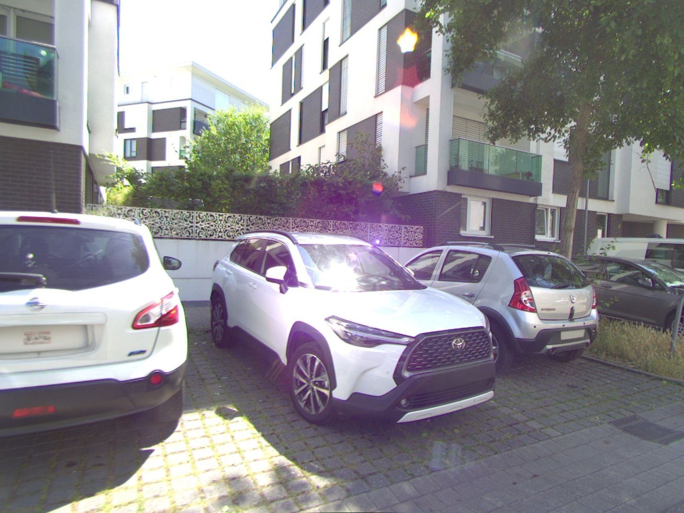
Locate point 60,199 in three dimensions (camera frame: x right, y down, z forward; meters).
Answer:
(-5.44, -1.06, 8.35)

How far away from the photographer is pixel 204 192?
398 inches

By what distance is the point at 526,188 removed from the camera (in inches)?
552

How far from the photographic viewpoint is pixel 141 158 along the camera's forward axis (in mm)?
44747

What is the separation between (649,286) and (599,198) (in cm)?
1037

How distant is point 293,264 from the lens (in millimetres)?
4224

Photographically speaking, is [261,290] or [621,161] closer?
[261,290]

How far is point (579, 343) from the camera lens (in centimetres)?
520

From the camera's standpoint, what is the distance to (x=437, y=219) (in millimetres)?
12762

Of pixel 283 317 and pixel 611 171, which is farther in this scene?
pixel 611 171

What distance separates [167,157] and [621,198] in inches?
1606

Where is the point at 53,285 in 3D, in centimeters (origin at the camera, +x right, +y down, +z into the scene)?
(-172, 17, 258)

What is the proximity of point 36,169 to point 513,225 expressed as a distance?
13274 millimetres

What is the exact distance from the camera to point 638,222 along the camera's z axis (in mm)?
20379

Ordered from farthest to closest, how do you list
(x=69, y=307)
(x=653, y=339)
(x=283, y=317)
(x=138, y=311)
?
(x=653, y=339) > (x=283, y=317) > (x=138, y=311) > (x=69, y=307)

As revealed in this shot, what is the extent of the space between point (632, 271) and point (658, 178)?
11.8 metres

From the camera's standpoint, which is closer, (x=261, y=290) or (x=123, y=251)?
(x=123, y=251)

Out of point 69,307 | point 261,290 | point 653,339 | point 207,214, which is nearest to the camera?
point 69,307

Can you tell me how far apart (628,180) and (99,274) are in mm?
19375

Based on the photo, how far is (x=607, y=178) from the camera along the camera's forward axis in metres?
17.1

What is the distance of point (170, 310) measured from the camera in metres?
3.11

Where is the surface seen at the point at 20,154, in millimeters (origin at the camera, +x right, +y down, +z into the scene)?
(-5966, -1825, 8039)

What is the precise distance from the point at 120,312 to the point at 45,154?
728 cm
